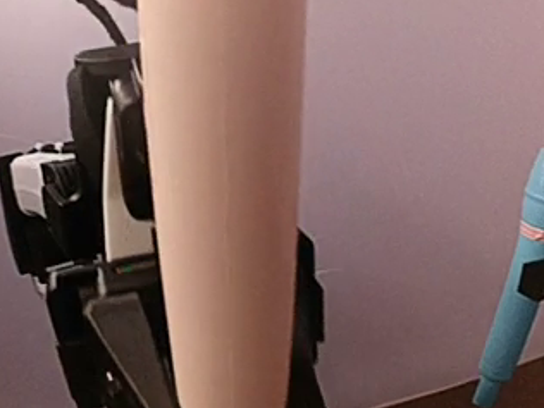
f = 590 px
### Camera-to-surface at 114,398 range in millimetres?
About 182 mm

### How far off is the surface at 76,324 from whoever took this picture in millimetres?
About 193 mm

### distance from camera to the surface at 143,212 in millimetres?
About 197 mm

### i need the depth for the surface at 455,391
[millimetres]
About 819 mm

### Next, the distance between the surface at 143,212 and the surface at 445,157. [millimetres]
About 695 mm

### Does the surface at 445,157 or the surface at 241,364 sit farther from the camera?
The surface at 445,157

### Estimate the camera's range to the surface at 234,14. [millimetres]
About 93 mm

